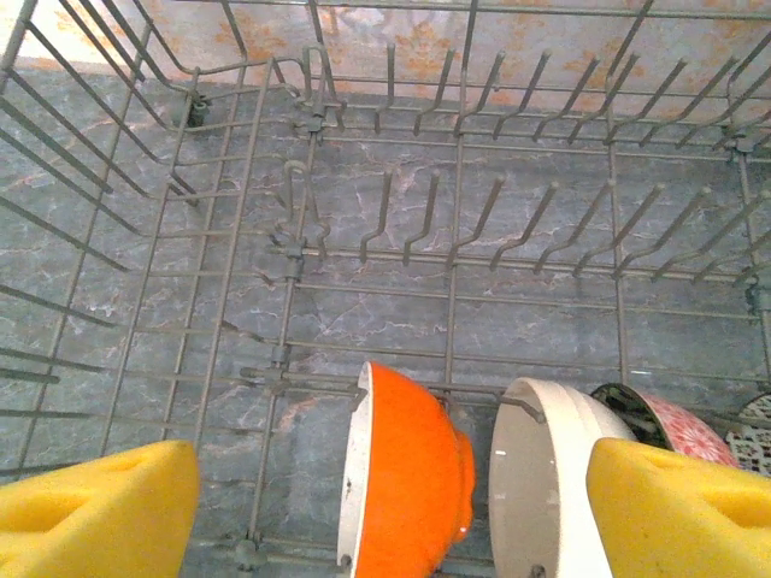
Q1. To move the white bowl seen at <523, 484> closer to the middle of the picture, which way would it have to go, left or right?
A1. left

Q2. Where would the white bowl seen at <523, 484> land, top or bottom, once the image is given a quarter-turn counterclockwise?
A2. top

